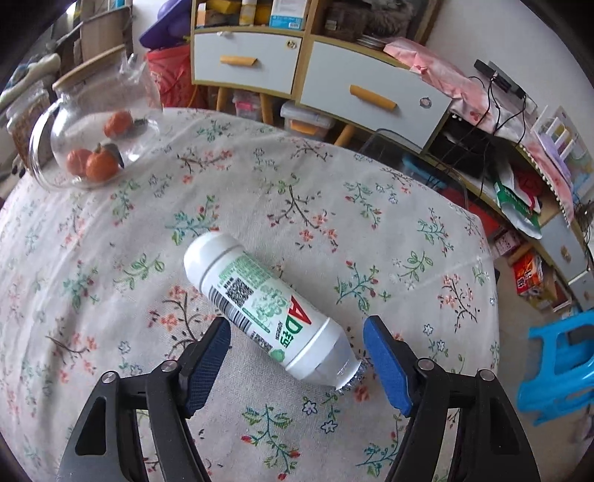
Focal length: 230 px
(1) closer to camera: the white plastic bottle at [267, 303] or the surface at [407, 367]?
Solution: surface at [407, 367]
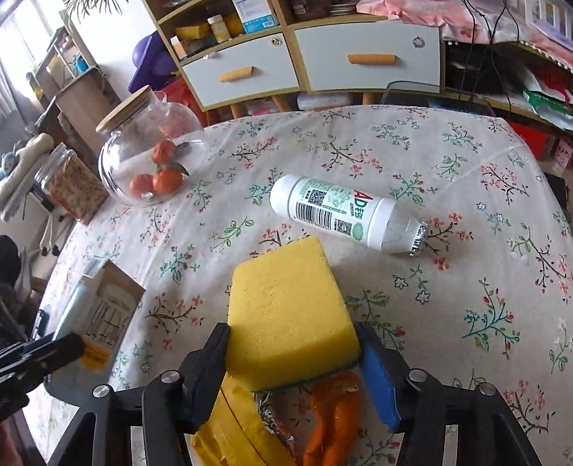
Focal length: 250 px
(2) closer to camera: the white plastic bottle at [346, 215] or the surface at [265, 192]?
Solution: white plastic bottle at [346, 215]
